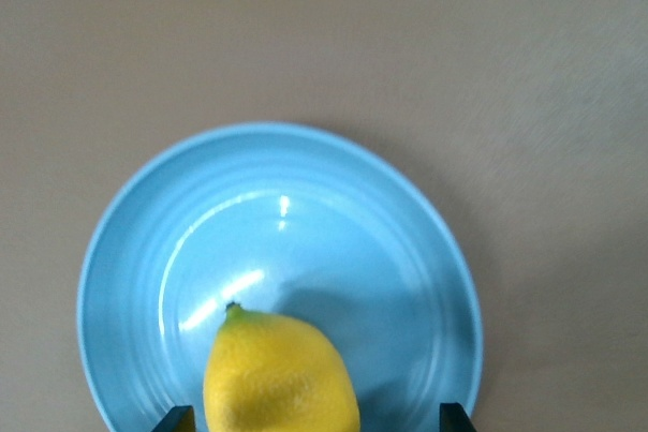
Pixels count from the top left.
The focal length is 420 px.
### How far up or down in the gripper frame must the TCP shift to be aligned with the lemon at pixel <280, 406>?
About 0.5 centimetres up.

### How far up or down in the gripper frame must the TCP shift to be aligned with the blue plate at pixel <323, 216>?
About 7.6 centimetres up.

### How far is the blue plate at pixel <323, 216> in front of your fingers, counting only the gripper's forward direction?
I'd say 4.1 centimetres.

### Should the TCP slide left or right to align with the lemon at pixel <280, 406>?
Should be left.

